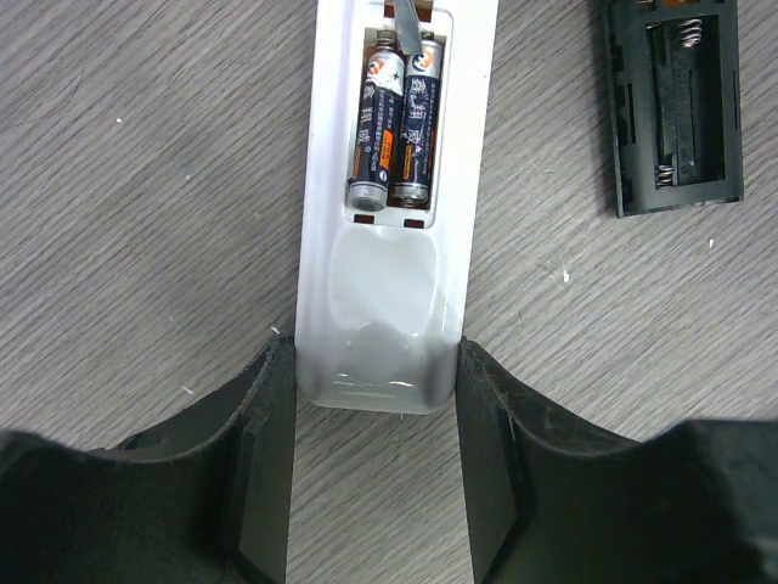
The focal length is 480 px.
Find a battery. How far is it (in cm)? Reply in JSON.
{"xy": [382, 90], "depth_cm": 12.5}
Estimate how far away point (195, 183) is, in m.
0.145
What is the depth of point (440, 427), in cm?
15.8
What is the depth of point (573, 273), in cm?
15.4
